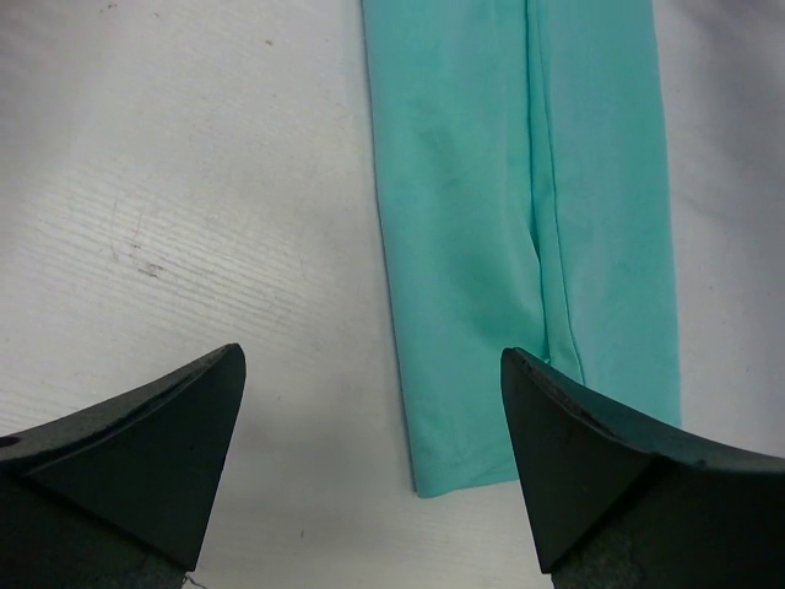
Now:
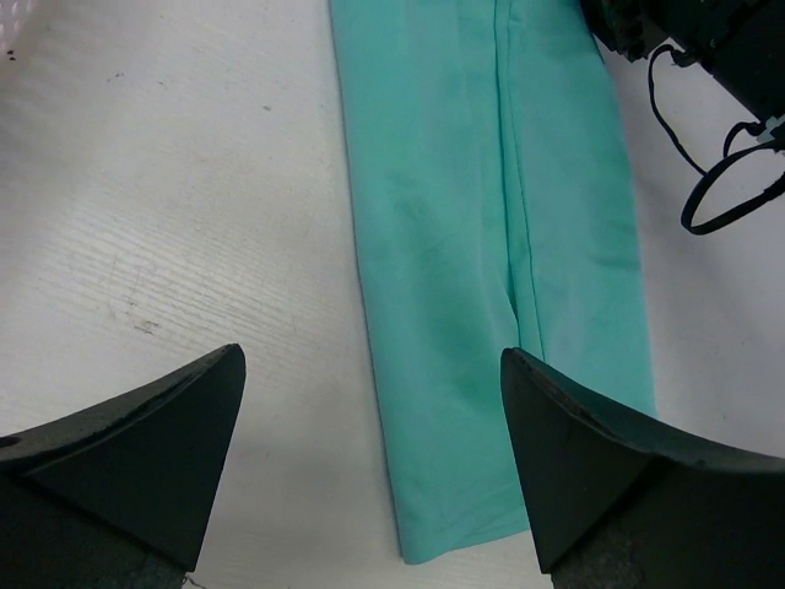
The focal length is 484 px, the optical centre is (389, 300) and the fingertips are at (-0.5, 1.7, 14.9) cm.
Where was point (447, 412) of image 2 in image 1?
[465, 350]
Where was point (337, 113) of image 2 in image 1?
[353, 40]
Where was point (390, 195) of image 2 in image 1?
[412, 123]
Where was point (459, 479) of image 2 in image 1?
[475, 416]
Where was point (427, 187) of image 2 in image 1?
[450, 115]
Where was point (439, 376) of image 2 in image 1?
[458, 313]
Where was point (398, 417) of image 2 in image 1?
[413, 355]
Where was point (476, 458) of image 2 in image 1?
[494, 395]
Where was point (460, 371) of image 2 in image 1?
[479, 307]
